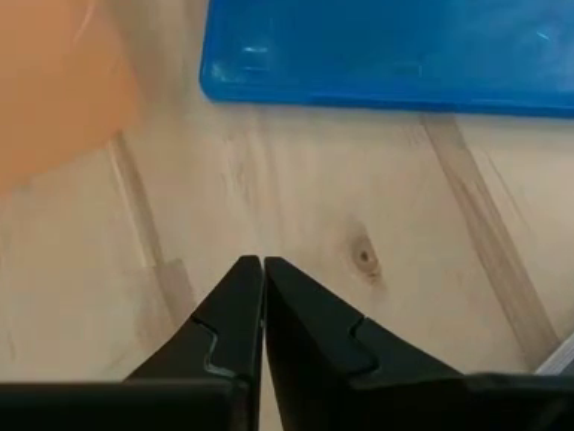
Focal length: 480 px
what depth is the spot at pixel (564, 58) at
(Unit: inches) Leave out the unit. -> 7.1
Work out how far the spot at pixel (54, 206) is from the camera's viewpoint. (Unit: inches) Leave out the unit. -> 7.0
When you look at this picture and think about how far things are from the camera, which would you say is nearer, the spot at pixel (371, 309) or the spot at pixel (125, 6)? -> spot at pixel (371, 309)
Give me the range from the camera to the spot at pixel (371, 139). (Unit: inches) Leave out the unit. -> 7.1
How far away does the spot at pixel (473, 63) sit from the point where this was shot, in inches? Leave out the unit. -> 7.1
